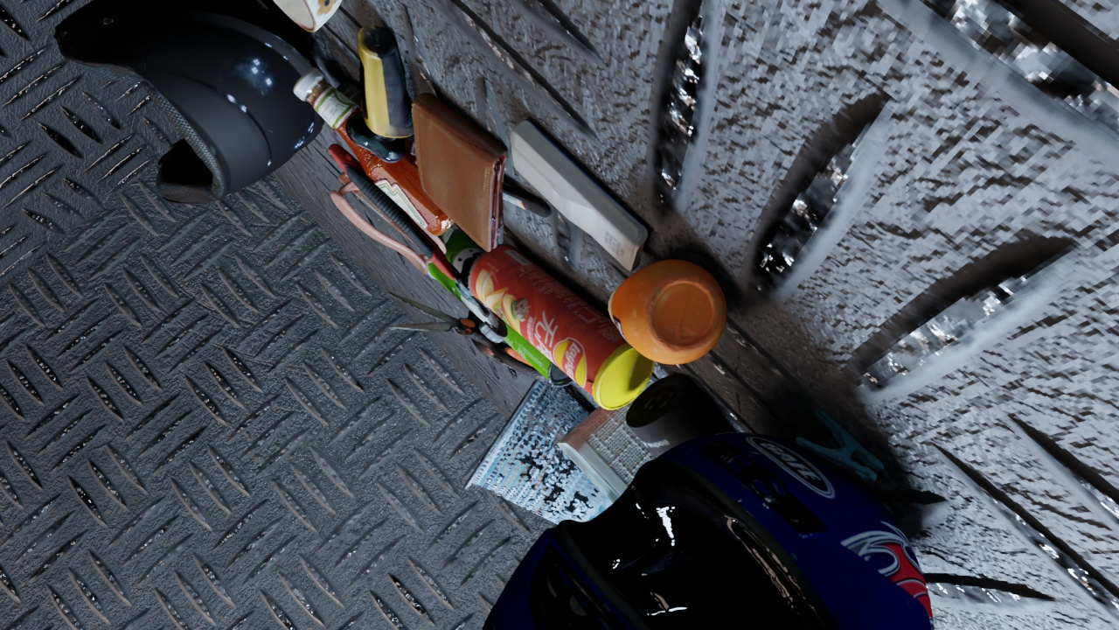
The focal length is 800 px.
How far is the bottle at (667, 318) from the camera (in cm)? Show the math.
Opposite edges: (608, 309), (727, 309)
Actual size across the line of sight ≈ 8.2 cm
Size in pixels = 727 - 608 = 119 px
Distance from the camera = focal length · actual size / size in pixels = 800 · 8.2 / 119 = 55.1 cm
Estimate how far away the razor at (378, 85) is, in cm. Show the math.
Opposite edges: (390, 30), (380, 159)
Actual size across the line of sight ≈ 11.6 cm
Size in pixels = √((390 - 380)² + (159 - 30)²) = 129 px
Distance from the camera = focal length · actual size / size in pixels = 800 · 11.6 / 129 = 71.9 cm
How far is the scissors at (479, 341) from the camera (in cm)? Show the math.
Opposite edges: (394, 325), (548, 377)
Actual size across the line of sight ≈ 19.5 cm
Size in pixels = √((548 - 394)² + (377 - 325)²) = 163 px
Distance from the camera = focal length · actual size / size in pixels = 800 · 19.5 / 163 = 95.7 cm
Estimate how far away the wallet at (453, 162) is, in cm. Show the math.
Opposite edges: (422, 94), (487, 251)
Actual size across the line of sight ≈ 15.0 cm
Size in pixels = √((487 - 422)² + (251 - 94)²) = 170 px
Distance from the camera = focal length · actual size / size in pixels = 800 · 15.0 / 170 = 70.6 cm
